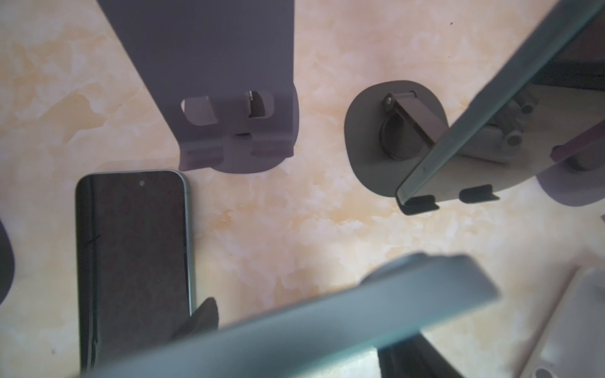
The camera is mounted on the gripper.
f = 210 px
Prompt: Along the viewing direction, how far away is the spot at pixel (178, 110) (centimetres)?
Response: Around 9.4 centimetres.

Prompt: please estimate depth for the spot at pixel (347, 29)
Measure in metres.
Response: Around 0.164 metres.

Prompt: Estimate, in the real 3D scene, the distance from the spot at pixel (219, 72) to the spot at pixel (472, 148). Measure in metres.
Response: Around 0.099 metres.

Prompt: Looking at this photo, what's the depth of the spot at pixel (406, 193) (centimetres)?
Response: Around 10.9 centimetres.

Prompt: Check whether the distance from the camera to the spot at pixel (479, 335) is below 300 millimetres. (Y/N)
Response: Y.

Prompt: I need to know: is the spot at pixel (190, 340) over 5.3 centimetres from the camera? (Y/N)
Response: Y.

